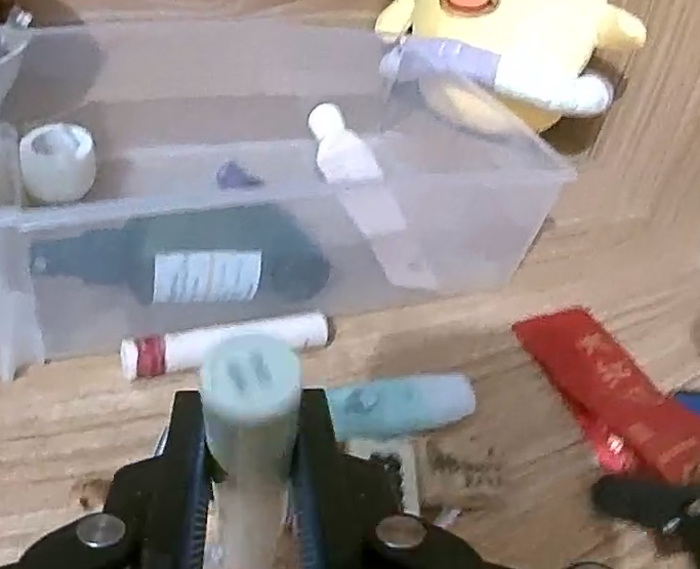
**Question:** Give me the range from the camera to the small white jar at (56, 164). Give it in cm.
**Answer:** It's roughly 27.0 cm from the lens.

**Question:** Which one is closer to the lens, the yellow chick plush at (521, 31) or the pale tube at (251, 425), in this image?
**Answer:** The pale tube.

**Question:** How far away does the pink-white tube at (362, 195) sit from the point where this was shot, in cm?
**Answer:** About 22.8 cm.

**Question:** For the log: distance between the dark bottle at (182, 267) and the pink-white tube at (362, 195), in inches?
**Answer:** approx 2.7 in

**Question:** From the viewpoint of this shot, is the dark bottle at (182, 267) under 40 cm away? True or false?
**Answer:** true

